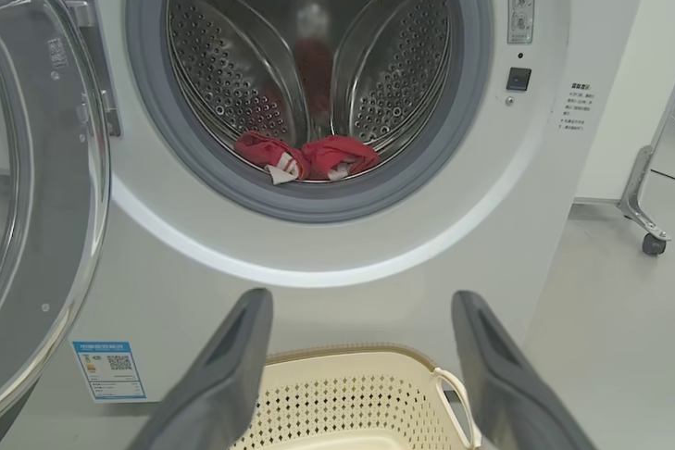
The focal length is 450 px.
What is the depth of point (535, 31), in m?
0.401
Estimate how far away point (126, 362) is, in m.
0.526
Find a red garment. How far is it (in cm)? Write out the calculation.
Position in the image: (264, 150)
Endpoints: (237, 141), (308, 167)
Size in pixels = √((308 − 237)² + (167 − 141)²) = 76 px
True size ≈ 9.1 cm
Distance from the camera = focal length × true size ÷ size in pixels = 450 × 9.1 ÷ 76 = 53.9 cm
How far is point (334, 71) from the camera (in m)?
0.722
